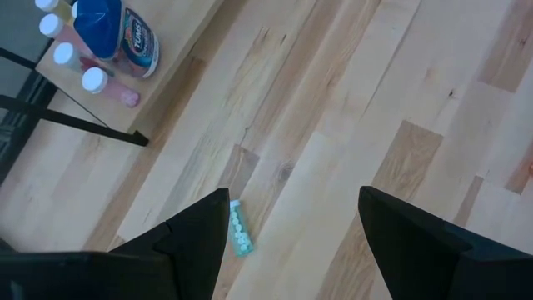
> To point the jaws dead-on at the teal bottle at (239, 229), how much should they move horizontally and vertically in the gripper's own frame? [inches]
It's 1.8 in to the left and 5.5 in down.
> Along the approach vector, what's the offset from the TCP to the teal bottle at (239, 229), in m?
0.175 m.
